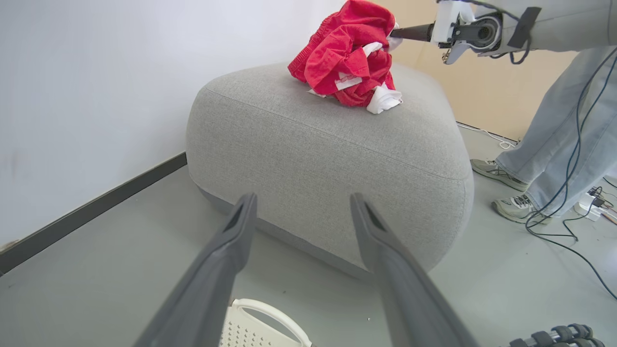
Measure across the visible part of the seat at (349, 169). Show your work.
Real span ~ 51.3 cm
Opposite edges: (188, 166), (471, 172)
Span in pixels = sqrt((471 - 188)**2 + (172 - 166)**2) = 283 px
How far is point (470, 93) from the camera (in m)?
1.605
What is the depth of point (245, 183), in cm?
43.4
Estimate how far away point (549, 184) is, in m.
0.788
